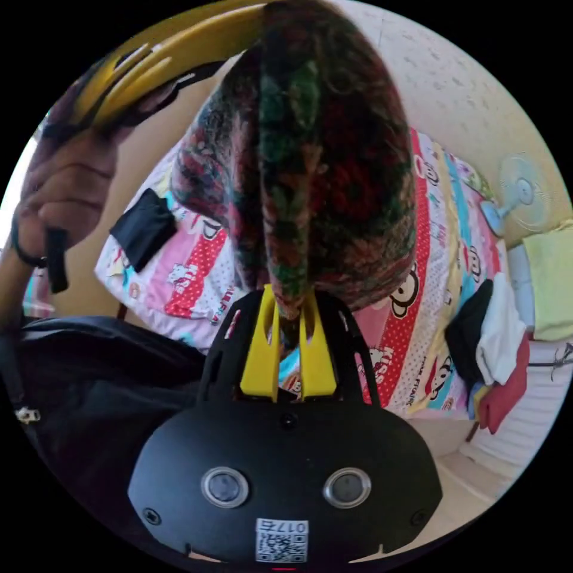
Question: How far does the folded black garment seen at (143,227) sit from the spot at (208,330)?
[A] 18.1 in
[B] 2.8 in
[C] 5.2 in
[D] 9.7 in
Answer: [A] 18.1 in

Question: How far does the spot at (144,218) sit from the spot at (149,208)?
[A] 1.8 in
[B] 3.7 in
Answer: [A] 1.8 in

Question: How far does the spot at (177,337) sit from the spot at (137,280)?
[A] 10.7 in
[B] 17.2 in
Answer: [A] 10.7 in

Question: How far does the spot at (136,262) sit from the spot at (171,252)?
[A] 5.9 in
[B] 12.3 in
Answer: [A] 5.9 in

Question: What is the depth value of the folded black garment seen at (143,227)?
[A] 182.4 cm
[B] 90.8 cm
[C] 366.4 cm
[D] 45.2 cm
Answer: [D] 45.2 cm

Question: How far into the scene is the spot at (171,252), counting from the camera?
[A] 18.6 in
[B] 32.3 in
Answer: [A] 18.6 in

